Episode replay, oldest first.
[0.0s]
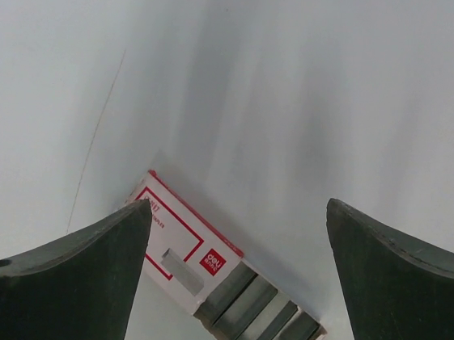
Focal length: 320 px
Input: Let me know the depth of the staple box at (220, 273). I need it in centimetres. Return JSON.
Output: {"estimate_cm": 16.2}
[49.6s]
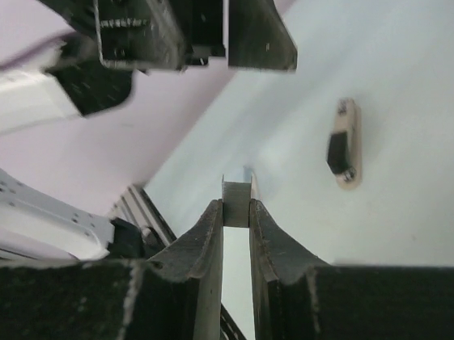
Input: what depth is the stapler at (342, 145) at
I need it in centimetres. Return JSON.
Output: {"estimate_cm": 43.9}
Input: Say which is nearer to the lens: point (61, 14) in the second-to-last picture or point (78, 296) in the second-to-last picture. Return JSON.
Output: {"estimate": "point (78, 296) in the second-to-last picture"}
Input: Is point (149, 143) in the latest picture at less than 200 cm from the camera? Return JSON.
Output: {"estimate": true}
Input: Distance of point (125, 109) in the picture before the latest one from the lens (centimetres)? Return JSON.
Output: {"estimate_cm": 18.6}
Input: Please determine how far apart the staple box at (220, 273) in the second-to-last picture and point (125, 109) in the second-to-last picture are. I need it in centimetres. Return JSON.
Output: {"estimate_cm": 10.7}
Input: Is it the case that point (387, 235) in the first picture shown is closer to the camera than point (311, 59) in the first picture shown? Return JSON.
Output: {"estimate": true}
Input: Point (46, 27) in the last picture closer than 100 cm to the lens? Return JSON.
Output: {"estimate": true}
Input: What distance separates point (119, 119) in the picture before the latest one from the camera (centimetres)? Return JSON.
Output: {"estimate_cm": 18.6}
